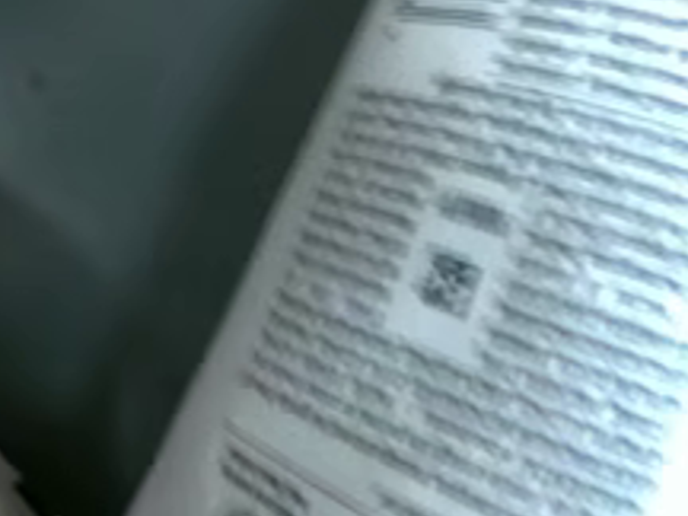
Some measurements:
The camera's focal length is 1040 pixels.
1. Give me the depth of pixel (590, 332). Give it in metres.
0.072
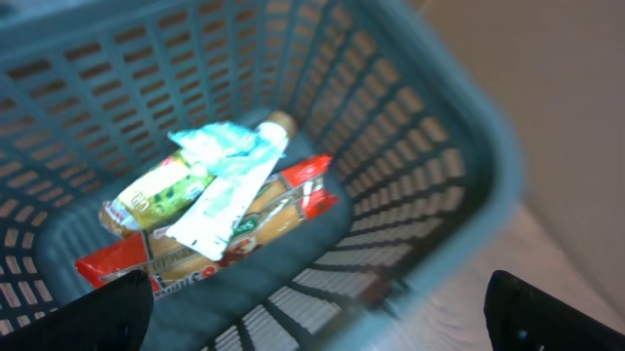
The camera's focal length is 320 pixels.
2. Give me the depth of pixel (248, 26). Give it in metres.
0.322
